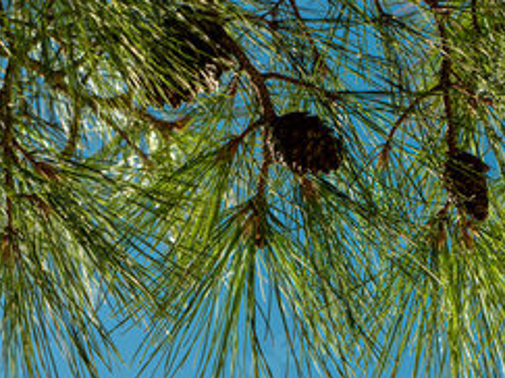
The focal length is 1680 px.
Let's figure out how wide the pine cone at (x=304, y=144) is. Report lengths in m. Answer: About 0.05 metres across.
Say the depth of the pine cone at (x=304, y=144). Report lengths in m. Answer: Roughly 1.50 metres.
